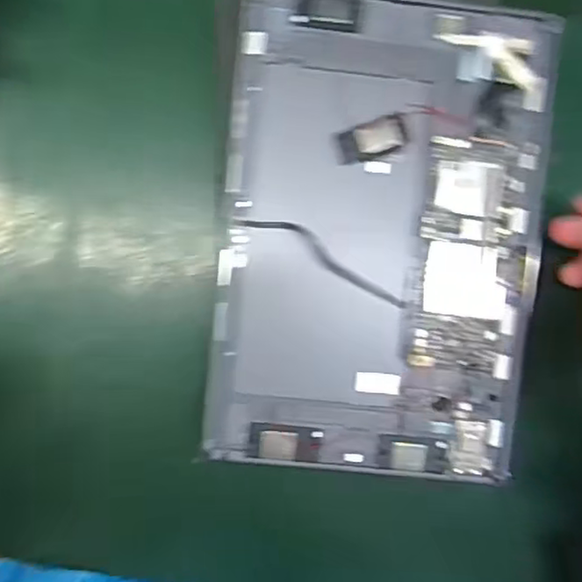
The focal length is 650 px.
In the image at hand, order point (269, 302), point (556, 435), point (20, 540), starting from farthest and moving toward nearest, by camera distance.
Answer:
point (20, 540), point (556, 435), point (269, 302)

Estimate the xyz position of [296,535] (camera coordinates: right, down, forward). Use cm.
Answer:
(0.4, 19.1, 50.1)

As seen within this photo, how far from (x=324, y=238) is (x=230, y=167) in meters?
0.06

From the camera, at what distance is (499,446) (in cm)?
36.7

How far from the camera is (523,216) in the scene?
364 millimetres

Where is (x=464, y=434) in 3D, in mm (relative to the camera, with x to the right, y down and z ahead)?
(96, 80, 362)

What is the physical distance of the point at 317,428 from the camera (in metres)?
0.35

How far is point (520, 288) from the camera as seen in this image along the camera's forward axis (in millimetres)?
362

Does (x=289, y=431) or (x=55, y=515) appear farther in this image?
(x=55, y=515)

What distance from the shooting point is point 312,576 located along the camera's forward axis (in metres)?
0.49

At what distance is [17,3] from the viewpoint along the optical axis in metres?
0.35

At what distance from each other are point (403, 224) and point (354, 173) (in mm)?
38

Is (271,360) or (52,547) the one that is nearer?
(271,360)

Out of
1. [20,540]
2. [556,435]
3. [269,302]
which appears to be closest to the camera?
[269,302]

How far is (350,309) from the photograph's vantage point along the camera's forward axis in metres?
0.36

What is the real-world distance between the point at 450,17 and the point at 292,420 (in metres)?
0.23

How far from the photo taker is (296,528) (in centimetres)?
50.2

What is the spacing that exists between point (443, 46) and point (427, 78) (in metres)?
0.02

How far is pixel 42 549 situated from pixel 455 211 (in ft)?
1.21

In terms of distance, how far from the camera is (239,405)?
0.35 metres

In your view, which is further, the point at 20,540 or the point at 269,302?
the point at 20,540

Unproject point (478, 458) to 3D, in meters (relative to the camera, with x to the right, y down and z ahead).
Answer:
(0.104, 0.093, 0.363)

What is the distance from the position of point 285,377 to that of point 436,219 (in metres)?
0.12
